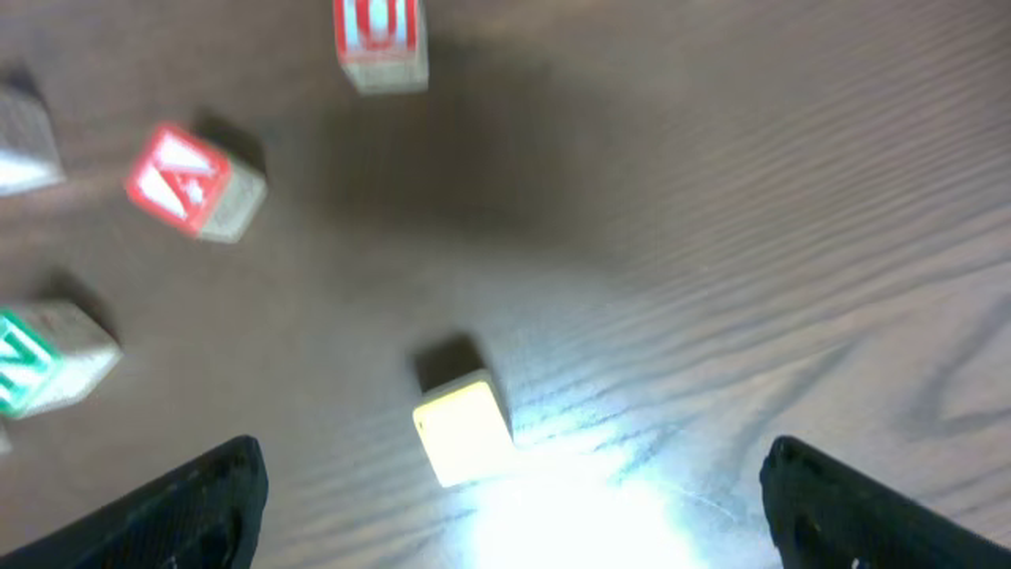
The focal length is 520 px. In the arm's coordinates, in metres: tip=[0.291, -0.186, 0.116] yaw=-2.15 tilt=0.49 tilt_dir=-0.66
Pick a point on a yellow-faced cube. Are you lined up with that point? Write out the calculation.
Yellow-faced cube: pixel (462, 427)
Where the gripper would land: (493, 373)
Error right in the image ≈ -0.012 m
Error up in the image ≈ -0.016 m
Image right, in the arm's axes = (cos(yaw), sin(yaw)) = (cos(-2.15), sin(-2.15)) = (-0.547, -0.837)
Image up, in the arm's axes = (-sin(yaw), cos(yaw)) = (0.837, -0.547)
Move = error right × image right + error up × image up = -0.012 × (-0.547, -0.837) + (-0.016) × (0.837, -0.547) = (-0.007, 0.019) m
Goal = tip + move = (0.291, -0.186) + (-0.007, 0.019) = (0.284, -0.167) m
Length of the move = √((-0.007)² + 0.019²) = 0.02025 m
Lined up (within 0.02 m)? 0.02025 ≥ 0.02, so no
